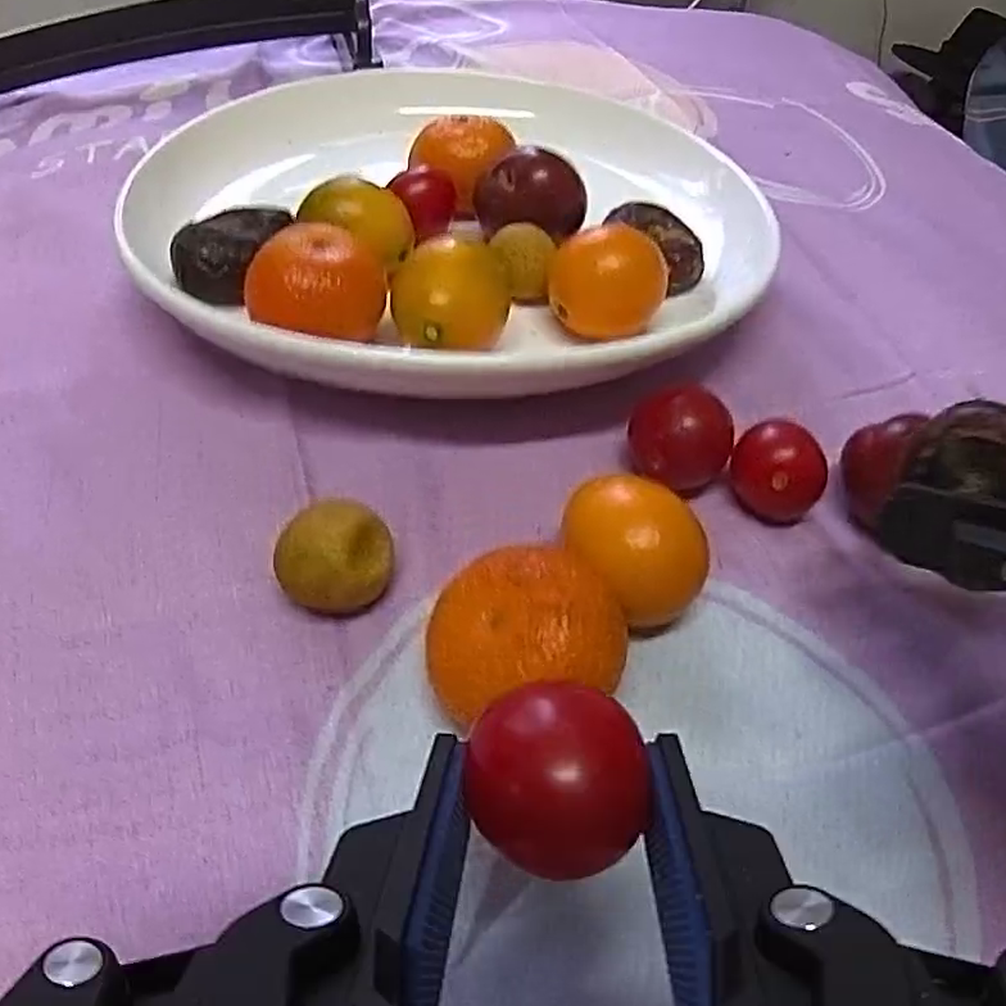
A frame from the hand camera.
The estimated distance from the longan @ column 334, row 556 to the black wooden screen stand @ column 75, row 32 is 430 mm.
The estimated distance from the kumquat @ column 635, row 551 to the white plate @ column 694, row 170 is 231 mm.
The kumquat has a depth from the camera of 183 mm.
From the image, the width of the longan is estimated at 30 mm.
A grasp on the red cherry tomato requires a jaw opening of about 26 mm.
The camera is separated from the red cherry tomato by 105 mm.
